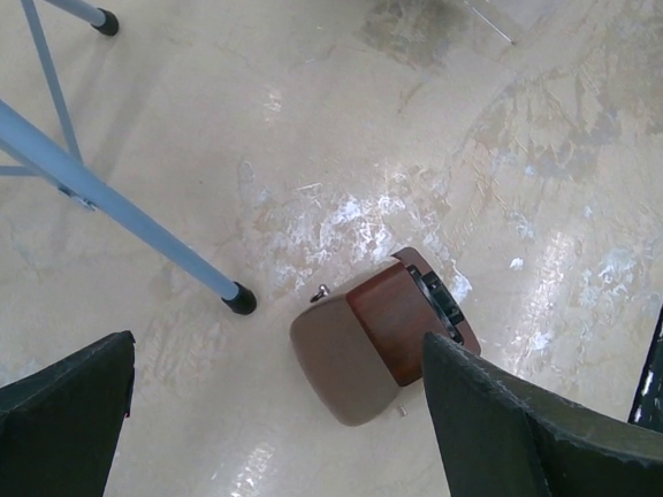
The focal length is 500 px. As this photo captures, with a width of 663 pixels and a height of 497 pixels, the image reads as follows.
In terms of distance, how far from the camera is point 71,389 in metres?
0.103

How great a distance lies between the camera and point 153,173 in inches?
15.71

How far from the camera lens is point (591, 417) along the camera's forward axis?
87 mm

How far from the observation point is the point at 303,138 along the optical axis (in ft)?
1.337

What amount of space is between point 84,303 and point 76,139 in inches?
5.51

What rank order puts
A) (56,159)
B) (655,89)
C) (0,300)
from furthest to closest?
1. (655,89)
2. (0,300)
3. (56,159)

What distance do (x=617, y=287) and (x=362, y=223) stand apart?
0.642ft

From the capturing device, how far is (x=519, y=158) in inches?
15.90

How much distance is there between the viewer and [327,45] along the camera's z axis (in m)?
0.429

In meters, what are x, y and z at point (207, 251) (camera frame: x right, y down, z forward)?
(-0.097, 0.002, 0.383)

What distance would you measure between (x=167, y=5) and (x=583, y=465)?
483 mm

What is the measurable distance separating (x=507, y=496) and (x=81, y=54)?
1.557 feet

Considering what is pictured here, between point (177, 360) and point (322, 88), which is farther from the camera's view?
point (322, 88)

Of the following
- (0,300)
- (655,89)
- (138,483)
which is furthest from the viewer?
(655,89)

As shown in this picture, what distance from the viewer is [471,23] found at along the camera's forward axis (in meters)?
0.435

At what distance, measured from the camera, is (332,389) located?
0.916 feet

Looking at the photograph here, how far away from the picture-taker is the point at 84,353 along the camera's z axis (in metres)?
0.117

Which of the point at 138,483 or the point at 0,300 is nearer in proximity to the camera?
the point at 138,483

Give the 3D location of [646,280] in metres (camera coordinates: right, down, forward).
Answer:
(0.234, 0.024, 0.379)

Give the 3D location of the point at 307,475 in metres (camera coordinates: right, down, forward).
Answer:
(-0.017, 0.160, 0.343)

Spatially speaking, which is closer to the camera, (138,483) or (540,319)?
(138,483)

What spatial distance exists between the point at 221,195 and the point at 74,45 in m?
0.200

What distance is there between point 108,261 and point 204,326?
0.094 metres
